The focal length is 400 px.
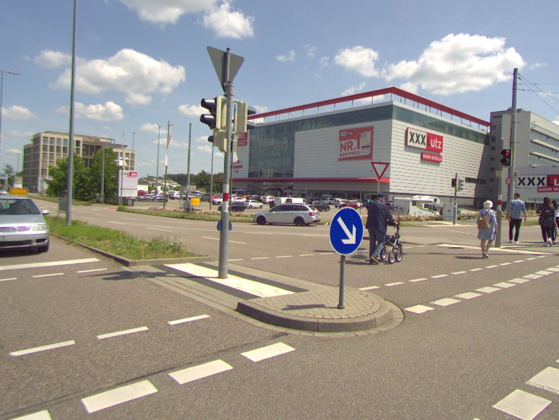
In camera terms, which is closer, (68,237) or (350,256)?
(350,256)

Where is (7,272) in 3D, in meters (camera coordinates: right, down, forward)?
(-5.06, 1.10, 7.61)

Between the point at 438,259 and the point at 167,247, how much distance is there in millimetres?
6916

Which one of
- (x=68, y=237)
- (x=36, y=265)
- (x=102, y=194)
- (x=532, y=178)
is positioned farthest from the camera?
(x=102, y=194)

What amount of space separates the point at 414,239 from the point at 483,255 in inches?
164

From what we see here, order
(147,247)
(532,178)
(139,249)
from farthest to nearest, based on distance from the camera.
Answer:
1. (532,178)
2. (147,247)
3. (139,249)

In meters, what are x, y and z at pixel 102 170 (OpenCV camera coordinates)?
(-30.79, -6.71, 69.83)

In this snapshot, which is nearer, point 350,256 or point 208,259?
point 208,259

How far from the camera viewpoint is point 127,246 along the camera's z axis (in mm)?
10031

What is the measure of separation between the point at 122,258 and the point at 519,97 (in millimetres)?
33383

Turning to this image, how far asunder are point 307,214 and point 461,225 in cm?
1045

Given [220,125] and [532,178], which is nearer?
[220,125]

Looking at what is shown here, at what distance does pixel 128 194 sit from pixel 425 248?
61654 millimetres

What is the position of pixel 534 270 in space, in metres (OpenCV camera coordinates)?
(5.45, 1.24, 8.31)

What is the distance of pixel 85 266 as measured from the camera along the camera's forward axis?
8.22 metres

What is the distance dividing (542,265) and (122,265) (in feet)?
30.2

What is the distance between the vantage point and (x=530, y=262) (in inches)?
370

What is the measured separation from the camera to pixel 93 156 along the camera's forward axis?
7210 cm

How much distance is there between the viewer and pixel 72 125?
1623cm

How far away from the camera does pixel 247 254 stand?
10.5 meters

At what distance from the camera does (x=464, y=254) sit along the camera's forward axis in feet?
35.6

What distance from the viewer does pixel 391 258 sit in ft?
30.9

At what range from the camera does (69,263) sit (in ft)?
28.3
